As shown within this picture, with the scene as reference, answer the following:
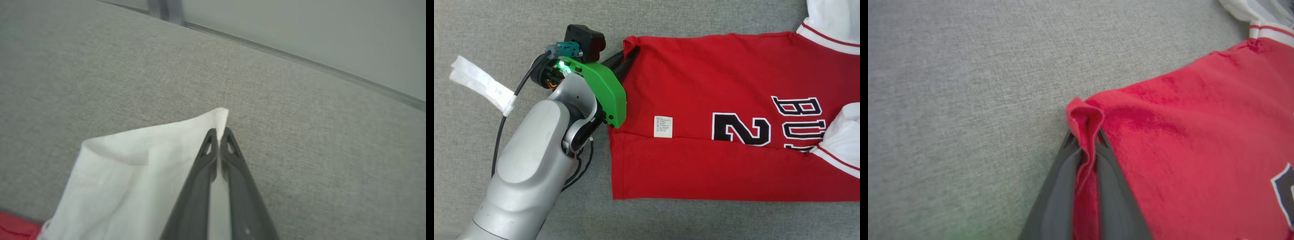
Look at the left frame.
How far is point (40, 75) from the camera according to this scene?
0.140 metres

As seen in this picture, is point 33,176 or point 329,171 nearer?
point 33,176

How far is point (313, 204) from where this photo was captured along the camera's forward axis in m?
0.131

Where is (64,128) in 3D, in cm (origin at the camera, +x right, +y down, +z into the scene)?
(-11.6, 0.7, 12.6)

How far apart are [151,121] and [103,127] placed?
3.8 centimetres

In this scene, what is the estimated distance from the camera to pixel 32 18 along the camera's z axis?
0.165m

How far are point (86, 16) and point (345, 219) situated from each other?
0.322 meters

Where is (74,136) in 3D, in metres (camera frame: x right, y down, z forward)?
(-0.108, 0.013, 0.125)

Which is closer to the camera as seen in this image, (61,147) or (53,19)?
(61,147)

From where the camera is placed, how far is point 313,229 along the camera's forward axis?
125 mm

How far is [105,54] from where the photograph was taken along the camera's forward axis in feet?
0.519

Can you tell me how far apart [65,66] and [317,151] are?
9.66 inches

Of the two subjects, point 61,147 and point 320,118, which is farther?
point 320,118

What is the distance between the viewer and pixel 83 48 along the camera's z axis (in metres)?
0.158

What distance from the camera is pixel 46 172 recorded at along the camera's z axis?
0.376 ft

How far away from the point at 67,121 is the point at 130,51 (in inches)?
3.40

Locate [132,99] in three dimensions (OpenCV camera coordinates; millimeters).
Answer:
(-69, -17, 143)

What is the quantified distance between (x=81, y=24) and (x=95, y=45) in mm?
39

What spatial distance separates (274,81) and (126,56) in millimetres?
153

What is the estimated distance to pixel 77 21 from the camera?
171 millimetres

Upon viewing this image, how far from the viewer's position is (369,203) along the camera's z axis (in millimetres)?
138
